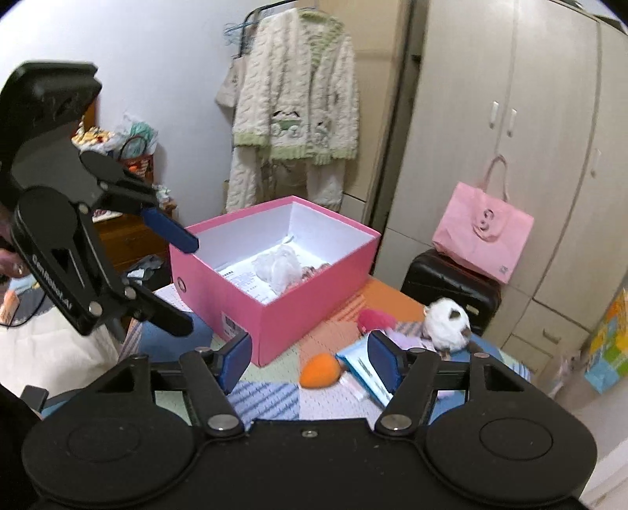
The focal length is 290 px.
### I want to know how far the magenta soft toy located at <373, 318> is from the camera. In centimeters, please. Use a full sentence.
Relative to the camera, the magenta soft toy located at <373, 318> sits at a depth of 42.5 cm.

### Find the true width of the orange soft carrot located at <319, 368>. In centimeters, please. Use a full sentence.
The width of the orange soft carrot located at <319, 368> is 5.6 cm.

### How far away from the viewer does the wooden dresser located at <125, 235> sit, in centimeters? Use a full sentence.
The distance between the lens and the wooden dresser located at <125, 235> is 105.5 cm.

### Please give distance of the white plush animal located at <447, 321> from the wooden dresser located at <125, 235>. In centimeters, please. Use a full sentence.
The white plush animal located at <447, 321> and the wooden dresser located at <125, 235> sit about 120.0 cm from each other.

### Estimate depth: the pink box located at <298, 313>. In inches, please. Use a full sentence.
The camera sees the pink box located at <298, 313> at a depth of 14.6 in.

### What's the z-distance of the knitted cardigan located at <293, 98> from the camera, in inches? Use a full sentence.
Looking through the camera, the knitted cardigan located at <293, 98> is about 37.9 in away.

